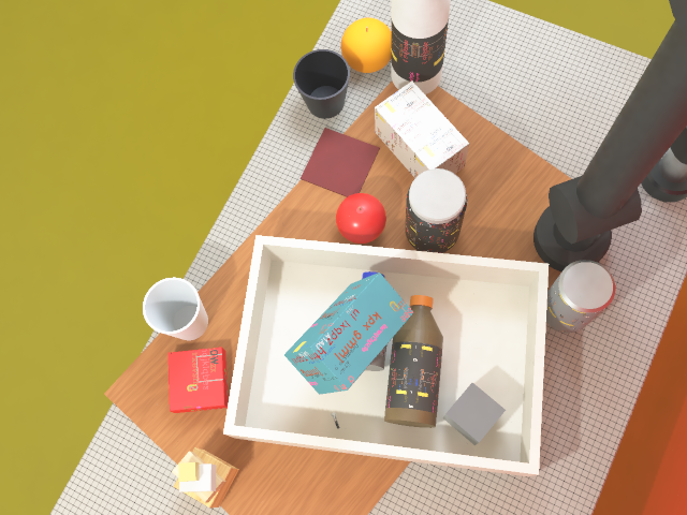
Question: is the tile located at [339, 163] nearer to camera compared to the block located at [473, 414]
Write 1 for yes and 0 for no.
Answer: 0

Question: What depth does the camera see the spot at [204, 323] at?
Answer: 103.5 centimeters

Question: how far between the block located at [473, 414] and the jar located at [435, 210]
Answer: 25.5 centimeters

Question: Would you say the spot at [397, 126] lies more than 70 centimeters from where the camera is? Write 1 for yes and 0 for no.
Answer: 1

